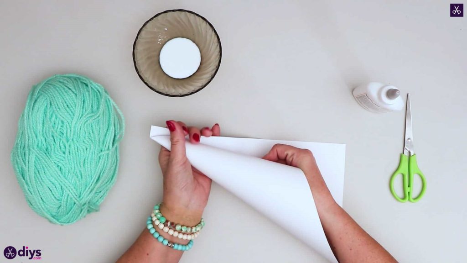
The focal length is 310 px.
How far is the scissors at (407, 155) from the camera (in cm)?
75.2
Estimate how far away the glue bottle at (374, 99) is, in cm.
69.5
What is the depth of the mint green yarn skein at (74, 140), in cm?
61.3
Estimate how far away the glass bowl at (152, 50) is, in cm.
67.1
